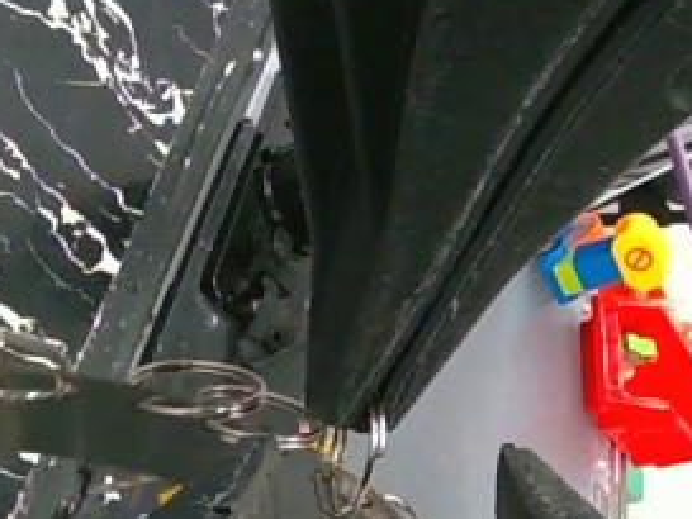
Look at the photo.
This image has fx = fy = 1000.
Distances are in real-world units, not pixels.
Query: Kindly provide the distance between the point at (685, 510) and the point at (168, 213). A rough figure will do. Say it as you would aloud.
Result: Two hundred twenty-nine centimetres
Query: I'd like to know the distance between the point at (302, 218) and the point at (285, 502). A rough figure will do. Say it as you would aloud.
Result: Forty-two centimetres
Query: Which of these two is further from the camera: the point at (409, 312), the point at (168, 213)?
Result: The point at (168, 213)
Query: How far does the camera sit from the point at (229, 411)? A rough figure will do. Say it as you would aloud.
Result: Sixteen centimetres
